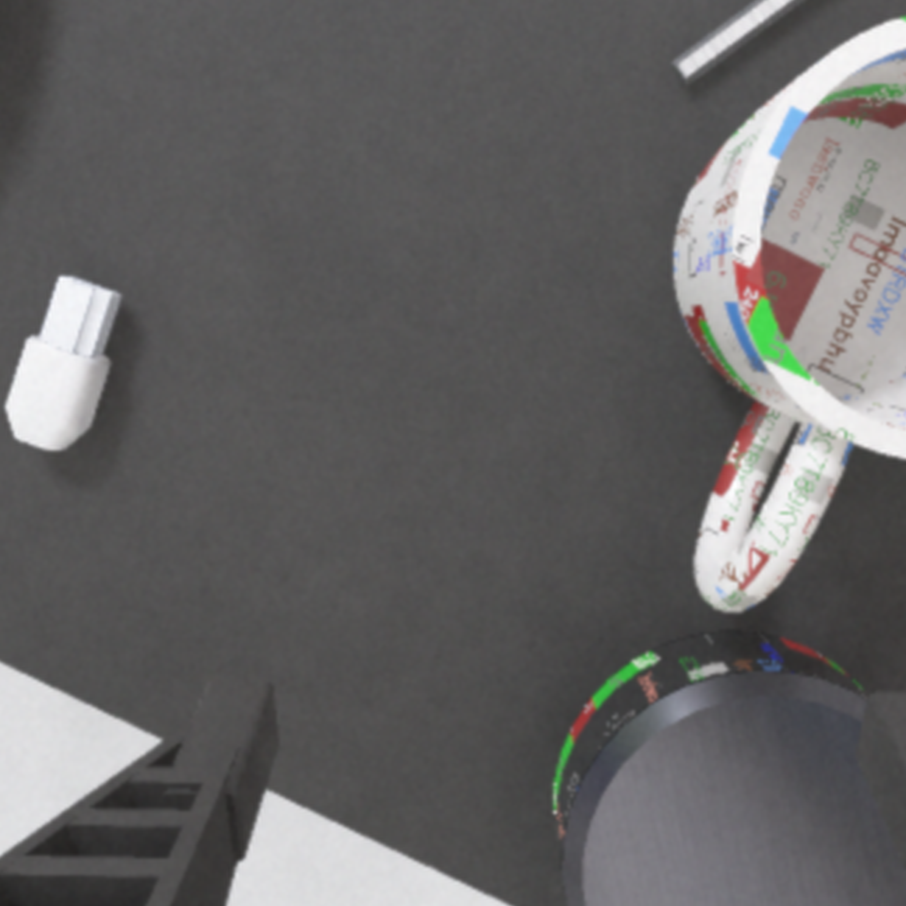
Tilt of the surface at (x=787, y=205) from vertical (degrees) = 90
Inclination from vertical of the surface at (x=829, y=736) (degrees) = 90
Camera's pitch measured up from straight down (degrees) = 8
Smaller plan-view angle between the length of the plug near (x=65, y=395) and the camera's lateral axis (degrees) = 70
